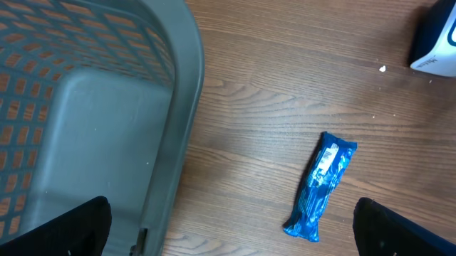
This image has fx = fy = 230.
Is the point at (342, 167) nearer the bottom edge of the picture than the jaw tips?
No.
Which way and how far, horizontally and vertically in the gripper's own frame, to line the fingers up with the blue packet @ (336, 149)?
18.0 centimetres right, 12.9 centimetres down.
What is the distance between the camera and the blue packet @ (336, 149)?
~38.5 centimetres.
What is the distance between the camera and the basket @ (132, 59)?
~30.2 centimetres.
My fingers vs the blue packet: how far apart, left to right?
18.0 centimetres right.
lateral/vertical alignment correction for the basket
12.7 centimetres left, 2.1 centimetres up.
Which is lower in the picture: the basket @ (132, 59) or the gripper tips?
The gripper tips.
